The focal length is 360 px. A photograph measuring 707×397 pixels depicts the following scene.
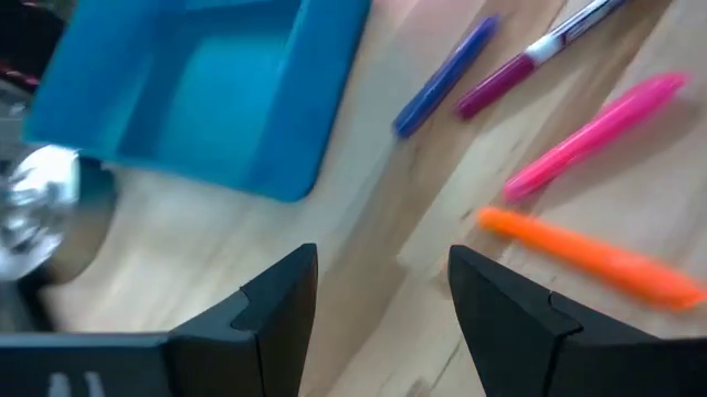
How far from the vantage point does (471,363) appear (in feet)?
0.55

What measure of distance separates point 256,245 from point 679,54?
0.25m

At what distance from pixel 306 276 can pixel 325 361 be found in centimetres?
13.3

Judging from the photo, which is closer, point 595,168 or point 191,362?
point 191,362

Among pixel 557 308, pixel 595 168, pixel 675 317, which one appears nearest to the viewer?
pixel 557 308

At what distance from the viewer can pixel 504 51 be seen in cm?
20.4

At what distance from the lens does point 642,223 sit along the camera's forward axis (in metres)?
0.15

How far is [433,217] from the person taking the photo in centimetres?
19.5

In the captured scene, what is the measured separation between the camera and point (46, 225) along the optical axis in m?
0.29

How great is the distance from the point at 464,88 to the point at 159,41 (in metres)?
0.32

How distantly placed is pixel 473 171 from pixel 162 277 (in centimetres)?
23.7

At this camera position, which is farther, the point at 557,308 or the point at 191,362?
the point at 557,308

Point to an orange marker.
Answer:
(597, 259)

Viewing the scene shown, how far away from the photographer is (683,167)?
0.15 meters

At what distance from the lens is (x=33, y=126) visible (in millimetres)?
295

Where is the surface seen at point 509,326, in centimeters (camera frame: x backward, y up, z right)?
(-7.4, -2.6, 3.2)

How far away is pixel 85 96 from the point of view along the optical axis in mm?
325

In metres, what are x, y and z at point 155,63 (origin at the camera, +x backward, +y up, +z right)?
(-0.354, 0.138, -0.200)
